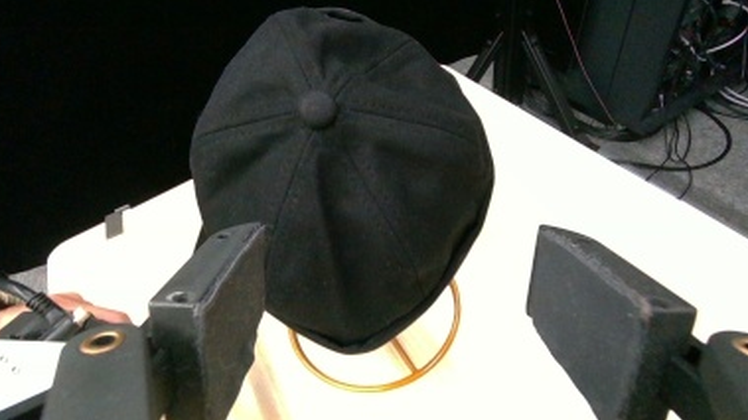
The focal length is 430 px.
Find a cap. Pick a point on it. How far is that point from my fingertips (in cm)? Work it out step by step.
Where the fingertips would meet: pixel (388, 243), depth ≈ 11.2 cm
Cap: pixel (342, 168), depth ≈ 19.0 cm
Forward = object depth - fingertip depth = 19.0 - 11.2 = 7.8 cm
Right of the fingertips ≈ -1.4 cm
Down from the fingertips ≈ -2.9 cm
Straight-line distance = √(forward² + right² + down²) = √(7.8² + (-1.4)² + (-2.9)²) = 8.4 cm
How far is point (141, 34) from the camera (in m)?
0.968
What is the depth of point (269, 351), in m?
0.387
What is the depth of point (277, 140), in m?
0.197
